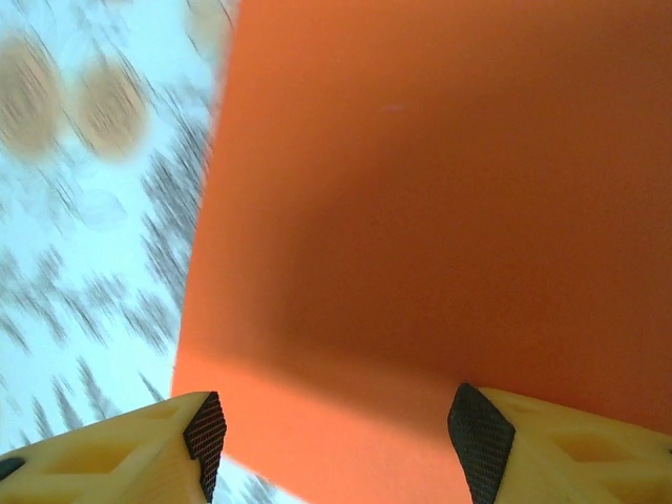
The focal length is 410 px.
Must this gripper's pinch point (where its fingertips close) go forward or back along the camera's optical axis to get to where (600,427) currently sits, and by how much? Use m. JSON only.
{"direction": "back", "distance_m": 0.023}

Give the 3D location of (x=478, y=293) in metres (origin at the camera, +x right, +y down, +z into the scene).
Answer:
(0.029, 0.009, 0.084)

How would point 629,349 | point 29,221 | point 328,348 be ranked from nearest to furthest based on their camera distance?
point 629,349
point 328,348
point 29,221

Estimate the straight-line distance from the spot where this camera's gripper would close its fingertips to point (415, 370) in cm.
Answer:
1.8

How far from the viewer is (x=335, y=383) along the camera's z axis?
10.1 centimetres

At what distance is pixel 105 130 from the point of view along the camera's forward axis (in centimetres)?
12.1

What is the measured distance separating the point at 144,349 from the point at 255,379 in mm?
43

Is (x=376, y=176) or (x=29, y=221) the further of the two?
(x=29, y=221)

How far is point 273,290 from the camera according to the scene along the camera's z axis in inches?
4.13

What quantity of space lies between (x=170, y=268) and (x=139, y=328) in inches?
1.01

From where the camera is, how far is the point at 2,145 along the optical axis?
14.1 centimetres

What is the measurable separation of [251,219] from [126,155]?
0.047 meters

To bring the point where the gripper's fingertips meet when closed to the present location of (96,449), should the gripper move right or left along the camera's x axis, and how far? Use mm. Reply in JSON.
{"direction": "left", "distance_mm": 43}

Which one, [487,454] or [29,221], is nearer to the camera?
[487,454]

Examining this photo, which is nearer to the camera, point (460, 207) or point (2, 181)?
point (460, 207)

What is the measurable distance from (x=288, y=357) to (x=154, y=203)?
59 millimetres

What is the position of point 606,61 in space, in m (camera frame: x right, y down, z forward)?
(0.047, -0.033, 0.071)

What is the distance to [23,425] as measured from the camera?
16.5 centimetres

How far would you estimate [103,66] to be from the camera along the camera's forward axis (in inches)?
4.60

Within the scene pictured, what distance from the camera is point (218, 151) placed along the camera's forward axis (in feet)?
0.347

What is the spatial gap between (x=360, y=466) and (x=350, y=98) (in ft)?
0.288

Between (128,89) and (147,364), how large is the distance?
0.083 meters

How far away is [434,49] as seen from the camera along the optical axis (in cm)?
8.1

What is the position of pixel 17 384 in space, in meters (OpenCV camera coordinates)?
(-0.128, 0.053, 0.162)

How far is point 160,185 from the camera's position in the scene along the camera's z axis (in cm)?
11.6

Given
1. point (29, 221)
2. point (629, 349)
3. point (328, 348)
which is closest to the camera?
point (629, 349)

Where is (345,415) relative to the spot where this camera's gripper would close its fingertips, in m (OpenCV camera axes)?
(0.001, 0.005, 0.008)
